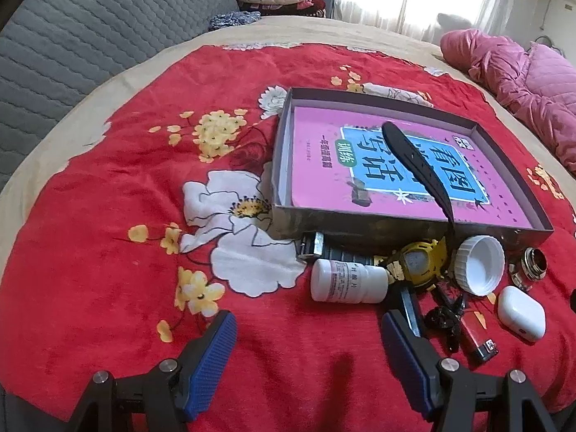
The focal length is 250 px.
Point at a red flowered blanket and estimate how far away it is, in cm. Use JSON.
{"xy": [108, 282], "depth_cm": 14.1}
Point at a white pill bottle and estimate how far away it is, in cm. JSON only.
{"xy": [339, 282], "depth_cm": 14.8}
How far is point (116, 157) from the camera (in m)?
0.21
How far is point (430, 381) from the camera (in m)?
0.07
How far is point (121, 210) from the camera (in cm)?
17.2
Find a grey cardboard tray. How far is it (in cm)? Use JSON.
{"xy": [360, 229], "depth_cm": 17.7}
